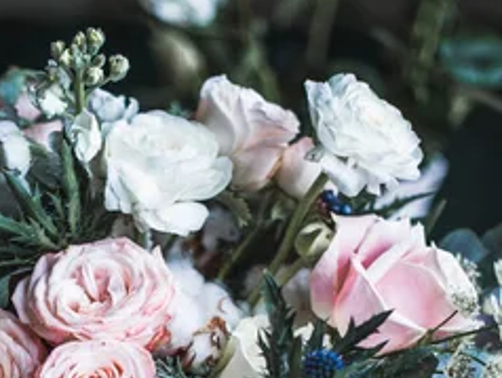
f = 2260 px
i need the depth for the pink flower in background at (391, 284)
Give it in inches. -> 32.3 in.
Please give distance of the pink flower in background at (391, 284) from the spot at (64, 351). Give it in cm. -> 12.2 cm.
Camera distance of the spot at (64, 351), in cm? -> 81.0 cm.
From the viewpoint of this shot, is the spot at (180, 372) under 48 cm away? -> No.
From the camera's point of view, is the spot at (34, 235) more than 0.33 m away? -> Yes.
